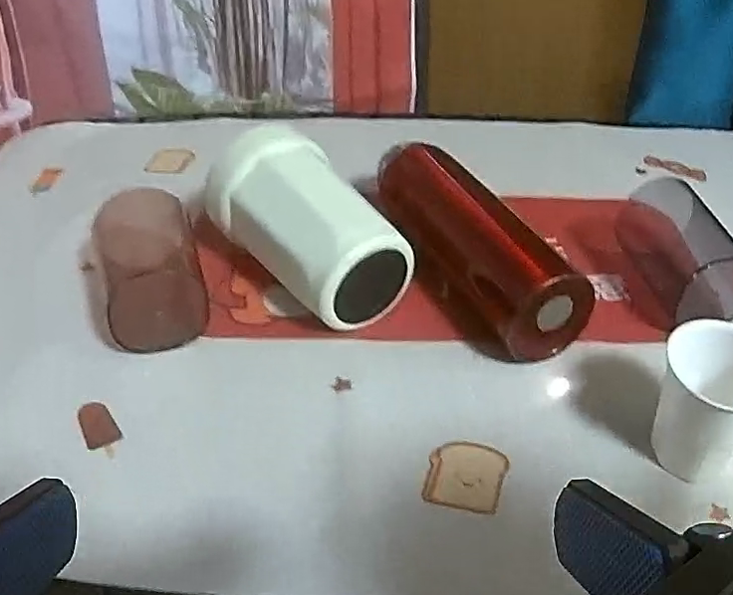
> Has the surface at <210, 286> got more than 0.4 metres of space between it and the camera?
yes
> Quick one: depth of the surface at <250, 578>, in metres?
0.330 metres or so.
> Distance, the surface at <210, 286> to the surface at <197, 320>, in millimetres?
Estimated: 62 millimetres.
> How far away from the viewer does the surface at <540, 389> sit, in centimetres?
Somewhere near 43.1 centimetres.
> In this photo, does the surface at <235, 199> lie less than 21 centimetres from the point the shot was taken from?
no
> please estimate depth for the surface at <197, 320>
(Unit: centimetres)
Estimated at 44.8 centimetres.
